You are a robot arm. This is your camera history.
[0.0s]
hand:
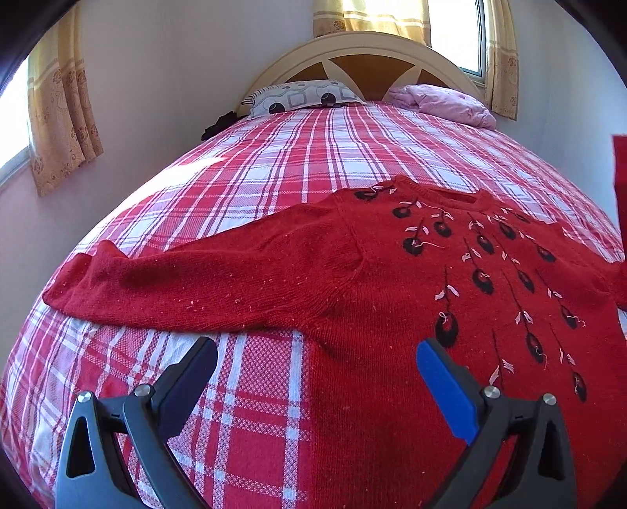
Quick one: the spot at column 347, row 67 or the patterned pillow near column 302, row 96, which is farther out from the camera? The spot at column 347, row 67.
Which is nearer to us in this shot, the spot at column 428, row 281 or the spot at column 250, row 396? The spot at column 250, row 396.
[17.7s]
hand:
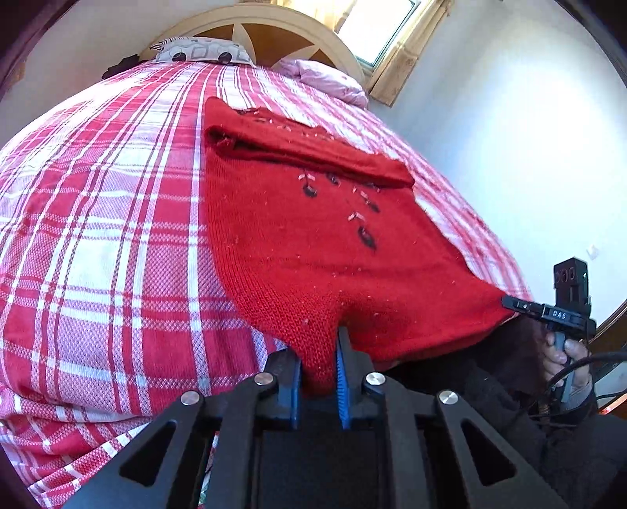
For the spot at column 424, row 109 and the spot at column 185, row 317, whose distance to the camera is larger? The spot at column 424, row 109.
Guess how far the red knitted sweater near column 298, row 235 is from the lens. 22.1 cm.
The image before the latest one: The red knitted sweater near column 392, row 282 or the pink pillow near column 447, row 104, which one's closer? The red knitted sweater.
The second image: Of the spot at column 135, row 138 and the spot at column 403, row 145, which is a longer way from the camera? The spot at column 403, row 145.
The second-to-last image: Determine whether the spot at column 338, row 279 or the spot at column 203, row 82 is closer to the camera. The spot at column 338, row 279.
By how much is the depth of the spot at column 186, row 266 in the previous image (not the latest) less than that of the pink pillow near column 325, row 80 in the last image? 92.6 cm.
